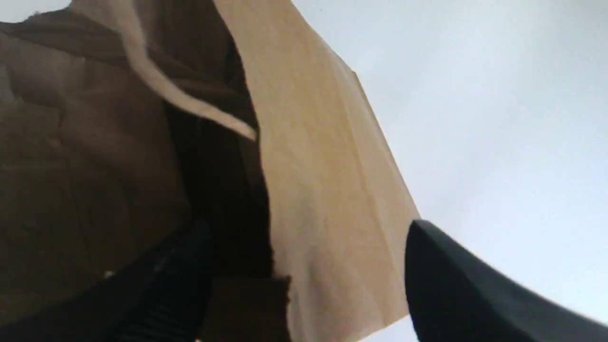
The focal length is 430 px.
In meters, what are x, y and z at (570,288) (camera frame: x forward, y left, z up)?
(0.311, -0.187, -0.102)

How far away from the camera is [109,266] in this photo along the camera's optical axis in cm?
23.2

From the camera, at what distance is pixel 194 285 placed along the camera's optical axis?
0.104 m

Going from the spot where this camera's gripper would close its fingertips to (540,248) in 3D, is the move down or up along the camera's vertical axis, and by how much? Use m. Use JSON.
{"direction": "down", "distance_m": 0.046}

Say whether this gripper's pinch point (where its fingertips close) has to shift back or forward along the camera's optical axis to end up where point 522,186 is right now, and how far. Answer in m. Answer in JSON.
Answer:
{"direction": "forward", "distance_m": 0.216}

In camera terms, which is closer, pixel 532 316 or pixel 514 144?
pixel 532 316

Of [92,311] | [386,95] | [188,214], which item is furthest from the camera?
[386,95]

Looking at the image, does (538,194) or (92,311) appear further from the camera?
(538,194)

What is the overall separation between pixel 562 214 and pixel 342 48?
23.3 centimetres

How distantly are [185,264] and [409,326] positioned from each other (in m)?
0.293

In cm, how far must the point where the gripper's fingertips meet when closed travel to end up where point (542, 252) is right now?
27.0

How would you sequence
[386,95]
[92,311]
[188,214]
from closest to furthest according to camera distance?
[92,311]
[188,214]
[386,95]

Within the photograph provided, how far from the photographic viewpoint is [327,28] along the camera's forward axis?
0.428 metres

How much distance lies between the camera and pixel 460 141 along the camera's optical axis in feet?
1.182

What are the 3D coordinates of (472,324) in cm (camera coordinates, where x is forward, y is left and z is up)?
(7.8, -2.9, -3.2)

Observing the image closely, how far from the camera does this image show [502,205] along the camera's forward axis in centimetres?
33.8

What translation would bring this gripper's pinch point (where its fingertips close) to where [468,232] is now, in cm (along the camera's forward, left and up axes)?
(22.2, -12.6, -3.9)

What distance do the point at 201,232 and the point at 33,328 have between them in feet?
0.155

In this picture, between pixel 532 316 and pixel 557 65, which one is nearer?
pixel 532 316

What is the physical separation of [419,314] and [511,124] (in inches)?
11.14

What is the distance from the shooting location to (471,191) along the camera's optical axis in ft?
1.145

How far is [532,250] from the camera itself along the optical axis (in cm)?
32.5

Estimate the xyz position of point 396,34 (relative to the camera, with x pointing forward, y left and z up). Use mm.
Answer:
(402, -82, 103)

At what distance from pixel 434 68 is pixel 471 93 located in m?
0.039

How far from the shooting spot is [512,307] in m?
0.073

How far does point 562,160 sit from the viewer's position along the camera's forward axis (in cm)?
33.0
